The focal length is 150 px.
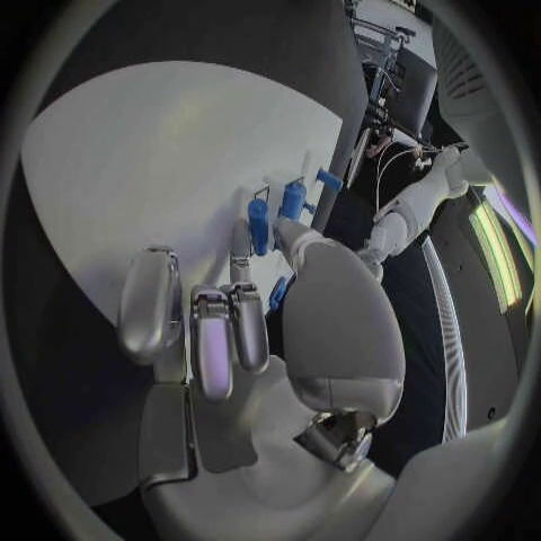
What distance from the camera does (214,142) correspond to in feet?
0.236

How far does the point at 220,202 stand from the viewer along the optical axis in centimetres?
9.8

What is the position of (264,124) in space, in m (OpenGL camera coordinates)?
(-0.002, 0.087, -0.093)

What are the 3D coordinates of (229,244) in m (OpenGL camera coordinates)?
(-0.032, 0.018, -0.129)

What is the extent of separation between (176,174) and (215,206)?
1.40 inches

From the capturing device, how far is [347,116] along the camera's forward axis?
0.247m

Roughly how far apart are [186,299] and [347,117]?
412mm

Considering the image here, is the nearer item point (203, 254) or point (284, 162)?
point (203, 254)

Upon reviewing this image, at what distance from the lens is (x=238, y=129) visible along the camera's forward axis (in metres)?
0.079

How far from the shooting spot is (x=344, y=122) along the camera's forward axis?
0.807ft

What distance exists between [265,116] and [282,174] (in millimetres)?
58

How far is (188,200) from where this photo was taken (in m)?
0.077

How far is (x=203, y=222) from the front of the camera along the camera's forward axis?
9.4 centimetres

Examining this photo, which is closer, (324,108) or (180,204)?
(180,204)

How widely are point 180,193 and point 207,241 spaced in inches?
1.51

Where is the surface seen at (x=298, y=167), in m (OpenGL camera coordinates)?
(0.038, 0.099, -0.165)

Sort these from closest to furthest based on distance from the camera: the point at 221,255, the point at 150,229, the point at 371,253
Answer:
the point at 150,229, the point at 221,255, the point at 371,253

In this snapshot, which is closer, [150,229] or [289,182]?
[150,229]

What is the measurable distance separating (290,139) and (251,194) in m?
0.070

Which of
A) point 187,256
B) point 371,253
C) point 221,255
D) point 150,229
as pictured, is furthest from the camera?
point 371,253

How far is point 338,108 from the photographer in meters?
0.188

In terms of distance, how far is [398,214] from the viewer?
0.302 m

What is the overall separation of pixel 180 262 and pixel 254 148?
0.083 metres
